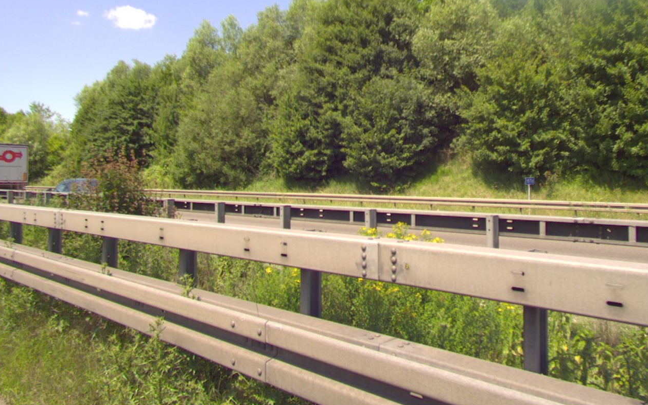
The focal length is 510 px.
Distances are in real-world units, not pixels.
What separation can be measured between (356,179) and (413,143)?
4716 mm

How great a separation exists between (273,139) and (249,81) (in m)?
6.20

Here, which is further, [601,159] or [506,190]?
[506,190]

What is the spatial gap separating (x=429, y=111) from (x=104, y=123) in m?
37.2

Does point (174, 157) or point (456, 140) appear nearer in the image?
point (456, 140)

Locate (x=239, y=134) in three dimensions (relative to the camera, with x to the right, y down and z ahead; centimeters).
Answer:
(-622, -493, 3824)

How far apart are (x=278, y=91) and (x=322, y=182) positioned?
27.7ft

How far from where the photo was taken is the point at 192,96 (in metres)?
43.2

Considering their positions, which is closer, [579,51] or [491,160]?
[579,51]

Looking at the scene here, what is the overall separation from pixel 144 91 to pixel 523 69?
134 ft

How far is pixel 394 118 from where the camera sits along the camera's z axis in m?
28.2

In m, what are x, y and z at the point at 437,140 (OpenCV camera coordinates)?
(6.81, -3.58, 30.25)

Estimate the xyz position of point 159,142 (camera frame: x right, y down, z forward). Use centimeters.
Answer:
(-1552, -551, 4903)

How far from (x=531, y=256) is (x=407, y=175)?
1934cm

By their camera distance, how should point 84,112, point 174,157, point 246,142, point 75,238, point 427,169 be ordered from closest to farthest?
point 75,238 < point 427,169 < point 246,142 < point 174,157 < point 84,112

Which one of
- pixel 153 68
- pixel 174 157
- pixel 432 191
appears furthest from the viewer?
pixel 153 68

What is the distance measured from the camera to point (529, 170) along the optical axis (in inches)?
925

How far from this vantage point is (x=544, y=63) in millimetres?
26742

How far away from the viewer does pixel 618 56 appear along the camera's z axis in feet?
69.0

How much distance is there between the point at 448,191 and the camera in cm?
2671

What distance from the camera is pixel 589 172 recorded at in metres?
22.5

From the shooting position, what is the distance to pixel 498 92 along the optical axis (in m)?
24.0

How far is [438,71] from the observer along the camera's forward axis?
28.5 meters
